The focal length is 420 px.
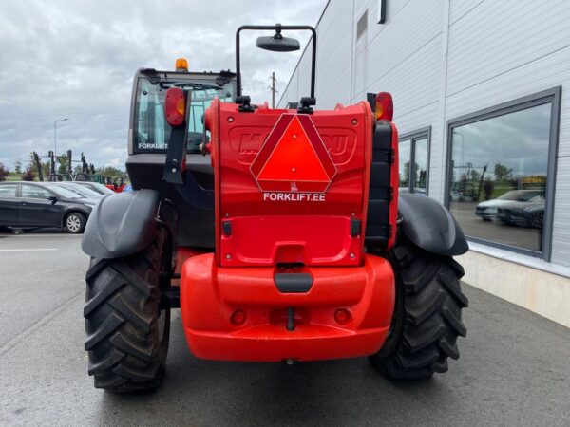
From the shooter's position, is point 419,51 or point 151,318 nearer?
point 151,318

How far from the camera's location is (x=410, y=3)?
910 centimetres

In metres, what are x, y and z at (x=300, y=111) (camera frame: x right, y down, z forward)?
(0.09, -0.56, 2.30)

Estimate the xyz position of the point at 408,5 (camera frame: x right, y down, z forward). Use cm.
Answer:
(271, -460, 927)

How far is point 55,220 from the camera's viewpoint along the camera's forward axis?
11.7 m

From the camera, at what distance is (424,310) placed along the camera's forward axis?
8.78ft

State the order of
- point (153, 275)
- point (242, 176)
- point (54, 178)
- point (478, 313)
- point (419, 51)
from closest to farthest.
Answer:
point (242, 176) → point (153, 275) → point (478, 313) → point (419, 51) → point (54, 178)

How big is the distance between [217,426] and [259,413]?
0.94ft

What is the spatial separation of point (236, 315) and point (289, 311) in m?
0.28

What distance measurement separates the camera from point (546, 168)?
509cm

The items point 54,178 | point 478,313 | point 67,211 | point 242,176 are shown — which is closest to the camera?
point 242,176

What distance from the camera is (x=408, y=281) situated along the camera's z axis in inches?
107

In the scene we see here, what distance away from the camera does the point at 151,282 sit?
2.63 m

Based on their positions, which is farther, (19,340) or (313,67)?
(19,340)

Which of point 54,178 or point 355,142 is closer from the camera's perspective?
point 355,142

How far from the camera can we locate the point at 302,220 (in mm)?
2342

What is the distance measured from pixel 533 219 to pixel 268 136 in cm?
464

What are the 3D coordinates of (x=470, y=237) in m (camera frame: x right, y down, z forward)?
(3.03, 0.40, 6.87)

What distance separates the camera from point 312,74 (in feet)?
9.01

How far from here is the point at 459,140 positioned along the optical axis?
7.38 m

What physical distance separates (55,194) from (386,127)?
11.8 m

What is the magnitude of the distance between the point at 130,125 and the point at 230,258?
2284 mm

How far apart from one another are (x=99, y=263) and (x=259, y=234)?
103 centimetres
